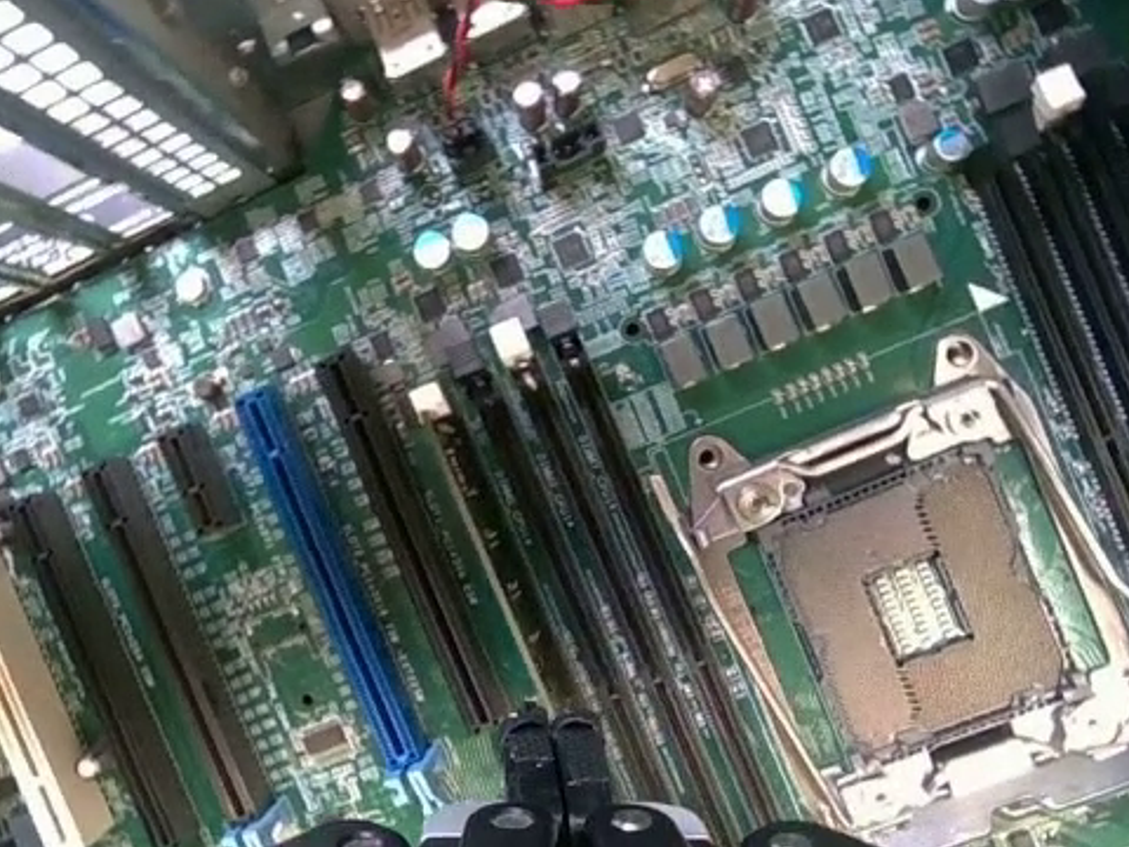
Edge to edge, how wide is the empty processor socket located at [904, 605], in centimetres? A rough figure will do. 5 cm wide.
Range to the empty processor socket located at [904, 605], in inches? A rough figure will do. It's roughly 8 in from the lens.
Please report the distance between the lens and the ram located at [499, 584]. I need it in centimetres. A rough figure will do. 20 cm, roughly.
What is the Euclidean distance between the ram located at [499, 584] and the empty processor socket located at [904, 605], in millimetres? roughly 88 mm
